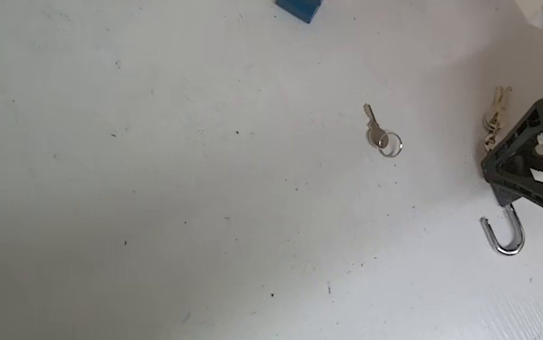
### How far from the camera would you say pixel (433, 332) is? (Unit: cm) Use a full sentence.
Relative to the camera, pixel (433, 332) sits at a depth of 26.1 cm.

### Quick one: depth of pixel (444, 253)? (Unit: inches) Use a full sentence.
Pixel (444, 253) sits 10.8 in from the camera.

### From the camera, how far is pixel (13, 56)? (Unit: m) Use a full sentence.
The depth of pixel (13, 56) is 0.279 m.

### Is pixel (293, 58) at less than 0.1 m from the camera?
No.

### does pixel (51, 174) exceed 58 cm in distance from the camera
No.

